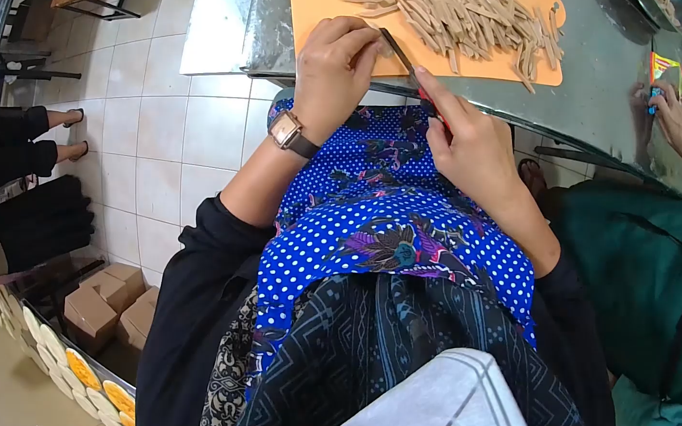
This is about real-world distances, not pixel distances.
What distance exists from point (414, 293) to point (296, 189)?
1.246ft

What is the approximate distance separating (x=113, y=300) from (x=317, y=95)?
56.00 inches

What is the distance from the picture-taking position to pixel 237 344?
172mm

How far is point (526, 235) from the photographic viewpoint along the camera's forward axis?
256 millimetres

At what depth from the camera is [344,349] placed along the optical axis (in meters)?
0.17

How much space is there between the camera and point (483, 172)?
0.25 meters

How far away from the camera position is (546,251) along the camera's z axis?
26.2 cm

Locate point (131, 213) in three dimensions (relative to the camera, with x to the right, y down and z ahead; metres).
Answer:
(-1.098, -0.002, 1.267)

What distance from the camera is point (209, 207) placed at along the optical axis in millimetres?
319

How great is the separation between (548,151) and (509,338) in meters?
1.14

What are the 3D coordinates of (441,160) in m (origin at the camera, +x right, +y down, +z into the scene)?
(0.097, -0.051, 0.269)

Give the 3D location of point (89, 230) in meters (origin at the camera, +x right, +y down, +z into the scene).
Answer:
(-1.480, 0.102, 1.276)

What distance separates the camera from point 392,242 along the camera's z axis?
20.3 centimetres

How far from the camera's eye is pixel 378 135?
0.61 m

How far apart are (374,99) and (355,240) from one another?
0.51 metres

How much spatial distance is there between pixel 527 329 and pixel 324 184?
42.0 cm

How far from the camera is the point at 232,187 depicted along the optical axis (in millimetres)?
314

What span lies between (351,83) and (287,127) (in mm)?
76
